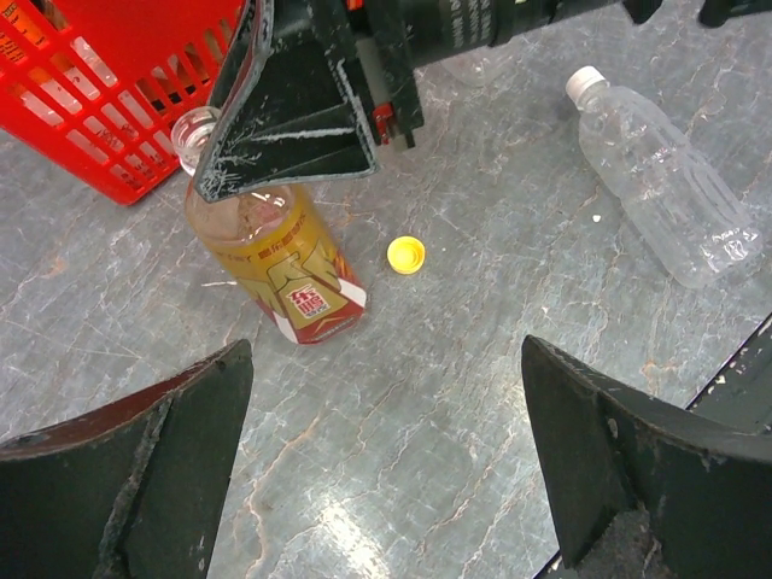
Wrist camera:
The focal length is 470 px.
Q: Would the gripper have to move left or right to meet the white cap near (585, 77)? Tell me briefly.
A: Right, I think.
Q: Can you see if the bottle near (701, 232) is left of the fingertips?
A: no
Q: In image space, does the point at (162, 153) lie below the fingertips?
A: No.
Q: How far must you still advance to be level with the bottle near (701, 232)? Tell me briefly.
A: Roughly 6.6 inches.
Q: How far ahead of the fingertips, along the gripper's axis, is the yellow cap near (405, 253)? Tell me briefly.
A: 7.8 inches.
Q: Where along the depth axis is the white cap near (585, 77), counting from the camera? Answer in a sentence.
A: That's 16.3 inches.
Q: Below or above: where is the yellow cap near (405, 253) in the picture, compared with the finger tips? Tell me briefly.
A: In the picture, the yellow cap near (405, 253) is above the finger tips.
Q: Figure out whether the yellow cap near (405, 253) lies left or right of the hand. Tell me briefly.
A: Right, that's it.
